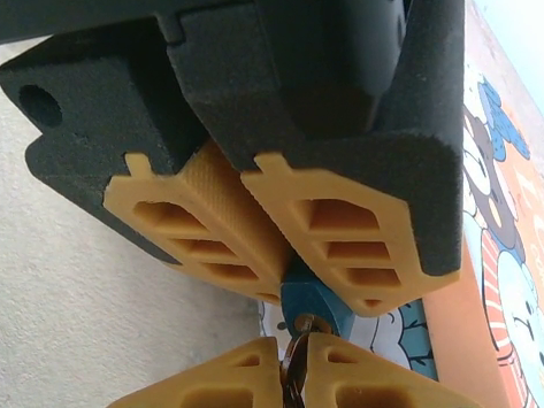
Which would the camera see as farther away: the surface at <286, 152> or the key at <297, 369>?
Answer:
The key at <297, 369>.
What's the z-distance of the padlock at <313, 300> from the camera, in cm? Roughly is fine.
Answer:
9 centimeters.
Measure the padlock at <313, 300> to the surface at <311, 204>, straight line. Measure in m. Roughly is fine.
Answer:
0.03 meters.
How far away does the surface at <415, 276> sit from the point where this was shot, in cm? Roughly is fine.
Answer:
7 centimeters.
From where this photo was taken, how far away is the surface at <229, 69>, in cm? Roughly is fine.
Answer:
4 centimeters.
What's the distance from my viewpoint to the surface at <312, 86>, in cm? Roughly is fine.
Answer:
4 centimeters.
